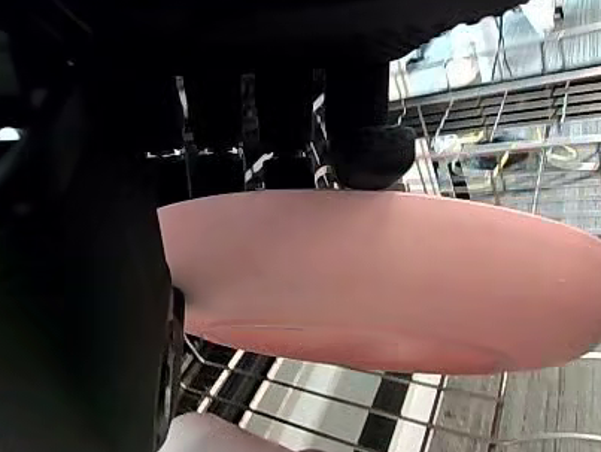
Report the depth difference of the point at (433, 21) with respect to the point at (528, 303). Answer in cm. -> -3.9
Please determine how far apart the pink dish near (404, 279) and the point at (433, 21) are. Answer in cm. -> 5.1
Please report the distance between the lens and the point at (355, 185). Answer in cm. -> 10.1
